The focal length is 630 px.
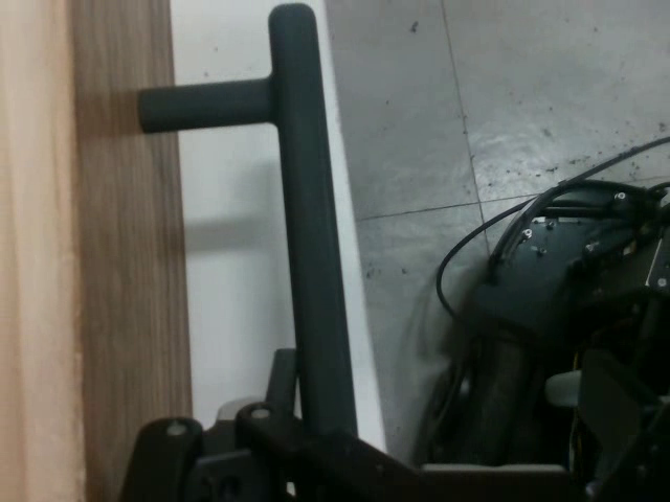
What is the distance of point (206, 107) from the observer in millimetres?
164

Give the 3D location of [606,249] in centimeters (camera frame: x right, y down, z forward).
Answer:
(27.8, -0.1, 65.5)

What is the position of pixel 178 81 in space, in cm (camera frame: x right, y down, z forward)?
(-6.8, -7.3, 27.4)

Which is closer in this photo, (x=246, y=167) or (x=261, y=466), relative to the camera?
(x=261, y=466)

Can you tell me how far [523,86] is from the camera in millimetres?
852

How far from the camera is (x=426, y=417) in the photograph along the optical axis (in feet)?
2.529

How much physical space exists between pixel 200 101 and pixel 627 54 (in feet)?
2.785

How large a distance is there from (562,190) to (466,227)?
155mm

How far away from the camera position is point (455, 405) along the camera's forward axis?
672 millimetres

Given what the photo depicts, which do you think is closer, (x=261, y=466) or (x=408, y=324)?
(x=261, y=466)

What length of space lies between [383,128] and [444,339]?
0.946ft

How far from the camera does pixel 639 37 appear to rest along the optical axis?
0.867 metres

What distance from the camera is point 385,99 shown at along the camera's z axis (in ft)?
2.788

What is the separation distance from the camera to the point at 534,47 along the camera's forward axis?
0.863 meters

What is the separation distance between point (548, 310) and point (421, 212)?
211mm

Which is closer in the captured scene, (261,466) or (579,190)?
(261,466)

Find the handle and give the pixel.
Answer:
(309,261)

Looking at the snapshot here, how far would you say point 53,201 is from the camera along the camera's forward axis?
107 mm
